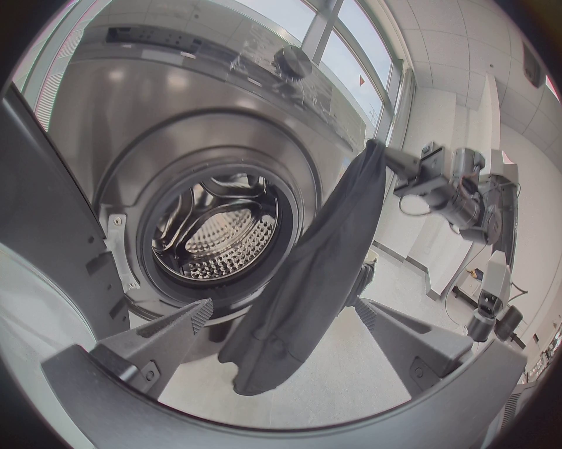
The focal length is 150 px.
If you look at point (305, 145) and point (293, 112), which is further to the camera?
point (305, 145)

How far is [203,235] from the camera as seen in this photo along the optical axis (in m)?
0.527

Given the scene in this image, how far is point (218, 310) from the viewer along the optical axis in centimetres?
31.9

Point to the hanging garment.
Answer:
(304, 281)

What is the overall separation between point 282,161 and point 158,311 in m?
0.369

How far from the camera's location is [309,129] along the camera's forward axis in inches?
9.34

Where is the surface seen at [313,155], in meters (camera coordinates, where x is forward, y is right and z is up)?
(0.274, 0.063, 0.131)

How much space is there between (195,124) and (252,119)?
7.6 centimetres

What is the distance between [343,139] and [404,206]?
7.298 ft

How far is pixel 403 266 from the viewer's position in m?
1.768

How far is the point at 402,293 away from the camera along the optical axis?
111.3 centimetres

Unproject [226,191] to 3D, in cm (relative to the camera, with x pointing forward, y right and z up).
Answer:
(49.9, -18.6, 11.2)

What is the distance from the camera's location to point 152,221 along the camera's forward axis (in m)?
0.162

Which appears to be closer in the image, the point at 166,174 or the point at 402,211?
the point at 166,174

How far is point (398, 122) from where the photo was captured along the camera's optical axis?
1.512 meters

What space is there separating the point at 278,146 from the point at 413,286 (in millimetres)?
2053

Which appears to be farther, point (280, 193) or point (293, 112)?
point (280, 193)

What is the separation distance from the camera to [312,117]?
224mm
